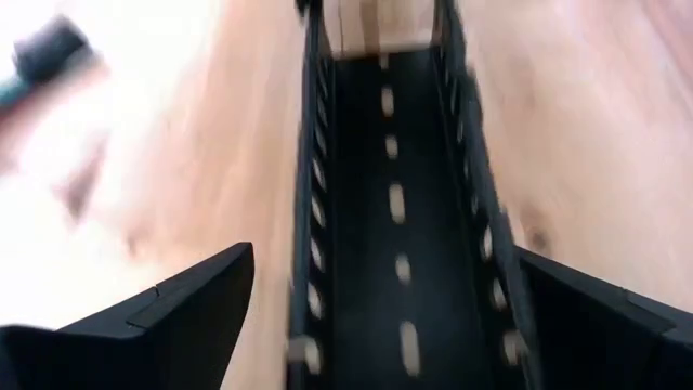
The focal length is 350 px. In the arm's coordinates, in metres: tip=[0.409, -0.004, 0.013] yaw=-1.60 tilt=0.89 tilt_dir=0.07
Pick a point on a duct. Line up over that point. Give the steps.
Duct: at (395, 218)
Where the gripper would land: (383, 272)
Offset right in the picture ≈ 0.006 m
Offset up in the picture ≈ 0.020 m
Picture right, in the arm's axes = (cos(yaw), sin(yaw)) = (cos(-1.60), sin(-1.60)) = (-0.029, -1.000)
Picture up, in the arm's axes = (-sin(yaw), cos(yaw)) = (1.000, -0.029)
Move = offset right × picture right + offset up × picture up = 0.006 × (-0.029, -1.000) + 0.020 × (1.000, -0.029) = (0.020, -0.007) m
Target = tip + move = (0.409, -0.004) + (0.020, -0.007) = (0.429, -0.011) m
Length of the move = √(0.020² + (-0.007)²) = 0.021 m
Lined up already (within 0.02 m)? 0.021 ≥ 0.02, so no
